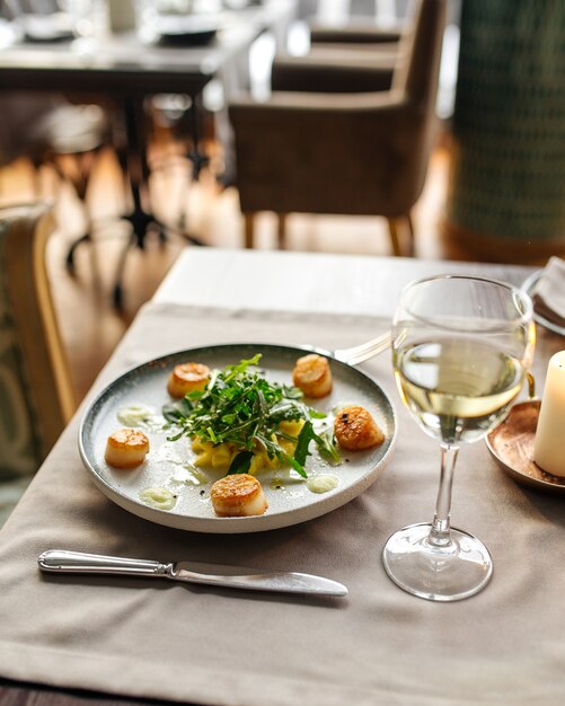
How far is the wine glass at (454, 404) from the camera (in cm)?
57.8
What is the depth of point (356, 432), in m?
0.73
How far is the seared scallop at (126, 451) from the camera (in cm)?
71.9
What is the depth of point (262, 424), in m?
0.74
